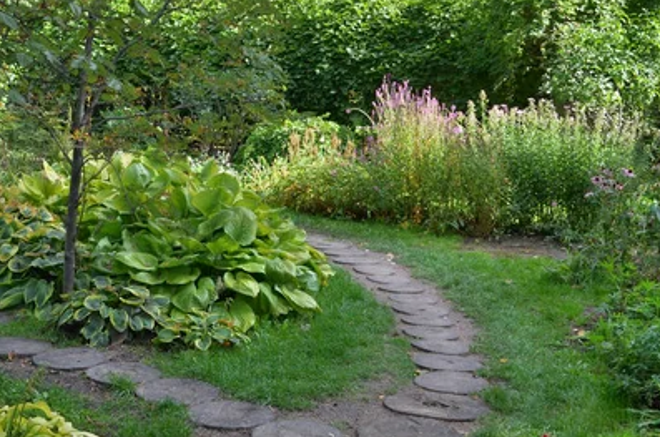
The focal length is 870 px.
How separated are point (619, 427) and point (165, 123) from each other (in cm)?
243

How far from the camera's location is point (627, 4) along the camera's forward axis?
36.4 ft

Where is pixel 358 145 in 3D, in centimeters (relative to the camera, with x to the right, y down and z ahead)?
(33, -86, 1021)

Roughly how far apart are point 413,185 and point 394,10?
5551 millimetres

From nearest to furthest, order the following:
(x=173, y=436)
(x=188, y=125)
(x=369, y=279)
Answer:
(x=173, y=436) < (x=188, y=125) < (x=369, y=279)

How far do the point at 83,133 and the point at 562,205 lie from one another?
5060 millimetres

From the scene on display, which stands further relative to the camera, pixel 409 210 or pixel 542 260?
pixel 409 210

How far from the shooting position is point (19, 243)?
513cm

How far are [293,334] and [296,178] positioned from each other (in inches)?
175

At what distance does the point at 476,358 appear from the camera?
4536 mm

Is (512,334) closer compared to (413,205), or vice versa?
(512,334)

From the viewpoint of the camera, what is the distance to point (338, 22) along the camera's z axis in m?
12.9

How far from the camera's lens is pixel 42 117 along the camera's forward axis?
14.0ft

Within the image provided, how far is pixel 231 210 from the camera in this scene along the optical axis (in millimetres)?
5113

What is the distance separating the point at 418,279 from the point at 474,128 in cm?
258

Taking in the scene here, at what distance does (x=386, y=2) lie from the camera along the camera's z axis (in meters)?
13.1

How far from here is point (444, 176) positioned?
8.00 meters

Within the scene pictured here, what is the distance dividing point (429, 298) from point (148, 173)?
6.56 ft

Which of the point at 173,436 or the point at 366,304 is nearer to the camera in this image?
the point at 173,436

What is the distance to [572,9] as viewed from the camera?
10.3 meters

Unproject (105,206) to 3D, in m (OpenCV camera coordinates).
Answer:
(-1.39, -0.07, 5.30)

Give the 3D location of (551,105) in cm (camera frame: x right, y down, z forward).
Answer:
(224, -115, 891)

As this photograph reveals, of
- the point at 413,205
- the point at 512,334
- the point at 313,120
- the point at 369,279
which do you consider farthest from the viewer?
the point at 313,120
